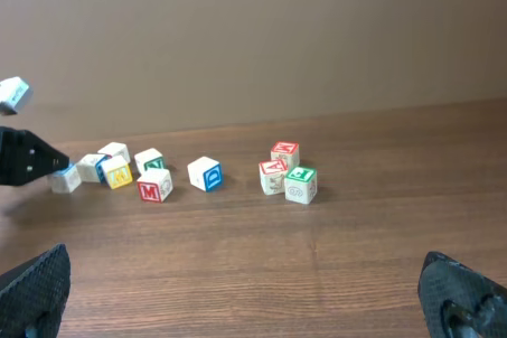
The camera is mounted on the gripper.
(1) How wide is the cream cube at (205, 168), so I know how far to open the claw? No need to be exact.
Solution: ~4 centimetres
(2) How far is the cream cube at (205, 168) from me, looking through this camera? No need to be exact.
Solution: ~46 centimetres
